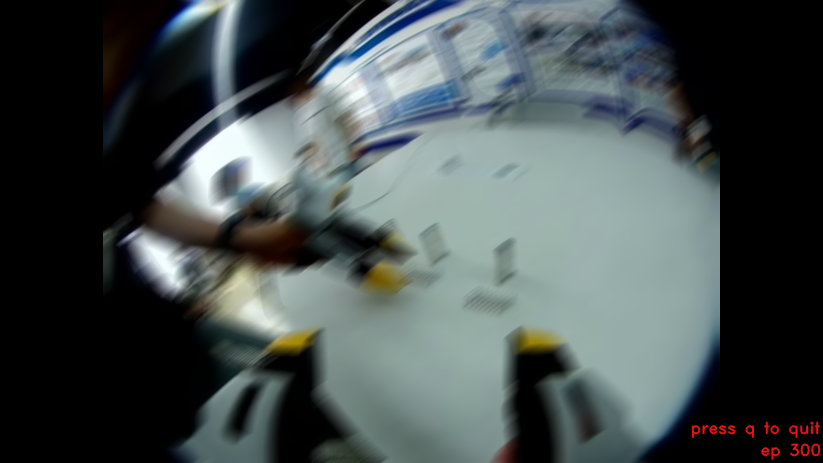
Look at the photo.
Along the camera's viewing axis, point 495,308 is 22 cm out.
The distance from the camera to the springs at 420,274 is 29 cm.
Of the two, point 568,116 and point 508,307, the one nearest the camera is point 508,307.
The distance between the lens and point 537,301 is 20 cm.
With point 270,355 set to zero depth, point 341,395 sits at 11 cm.
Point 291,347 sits 8 cm from the camera.
